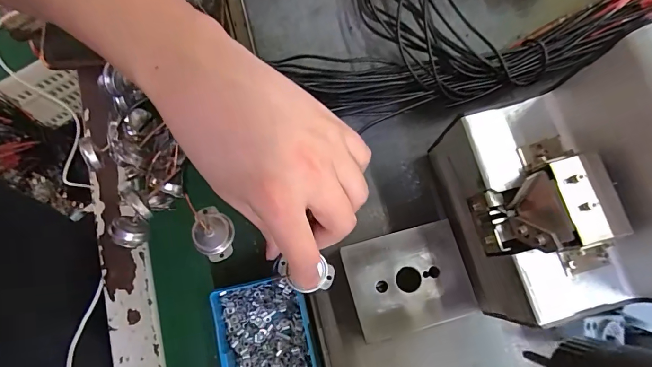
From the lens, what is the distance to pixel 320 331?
28.0 centimetres

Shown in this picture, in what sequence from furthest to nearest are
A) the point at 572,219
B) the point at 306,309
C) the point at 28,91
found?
the point at 28,91, the point at 306,309, the point at 572,219

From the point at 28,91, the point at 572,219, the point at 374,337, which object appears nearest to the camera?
the point at 572,219

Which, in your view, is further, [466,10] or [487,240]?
[466,10]

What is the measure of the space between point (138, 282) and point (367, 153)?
0.222 meters

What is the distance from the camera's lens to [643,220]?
7.65 inches

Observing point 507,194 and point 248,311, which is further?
point 248,311

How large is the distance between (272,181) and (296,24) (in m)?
0.200

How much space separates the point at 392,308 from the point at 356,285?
0.091 feet

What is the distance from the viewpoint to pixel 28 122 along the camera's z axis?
668 mm

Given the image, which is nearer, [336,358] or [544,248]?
[544,248]

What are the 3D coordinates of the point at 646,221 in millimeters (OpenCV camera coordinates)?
(163, 19, 193)

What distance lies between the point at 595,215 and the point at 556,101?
7.5 centimetres

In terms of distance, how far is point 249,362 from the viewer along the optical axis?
0.291 meters

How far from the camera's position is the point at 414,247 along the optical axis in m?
0.265

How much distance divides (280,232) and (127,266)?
7.30 inches

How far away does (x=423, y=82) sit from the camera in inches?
11.45

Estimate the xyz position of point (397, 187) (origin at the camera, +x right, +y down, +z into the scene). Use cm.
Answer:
(5.7, 0.4, 30.2)

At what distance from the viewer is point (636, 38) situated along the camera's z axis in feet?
0.559

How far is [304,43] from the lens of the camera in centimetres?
32.5

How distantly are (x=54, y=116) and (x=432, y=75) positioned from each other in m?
0.948

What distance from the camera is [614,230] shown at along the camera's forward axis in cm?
18.7

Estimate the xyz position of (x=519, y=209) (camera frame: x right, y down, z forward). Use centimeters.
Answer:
(11.0, 1.5, 21.5)
